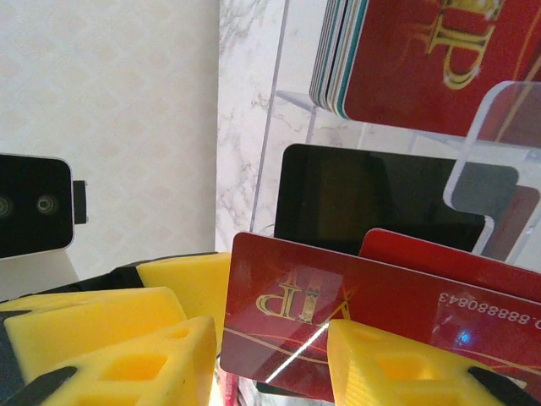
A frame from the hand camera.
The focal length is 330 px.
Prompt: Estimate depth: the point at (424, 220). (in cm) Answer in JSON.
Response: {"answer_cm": 7.9}

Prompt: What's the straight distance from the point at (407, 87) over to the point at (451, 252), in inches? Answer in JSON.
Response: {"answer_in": 1.6}

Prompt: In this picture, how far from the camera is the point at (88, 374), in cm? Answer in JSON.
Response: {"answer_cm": 6.2}

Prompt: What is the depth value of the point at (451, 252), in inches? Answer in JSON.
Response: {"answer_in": 3.0}

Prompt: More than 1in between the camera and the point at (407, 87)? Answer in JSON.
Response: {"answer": true}

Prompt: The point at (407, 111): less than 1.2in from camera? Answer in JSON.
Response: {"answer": false}

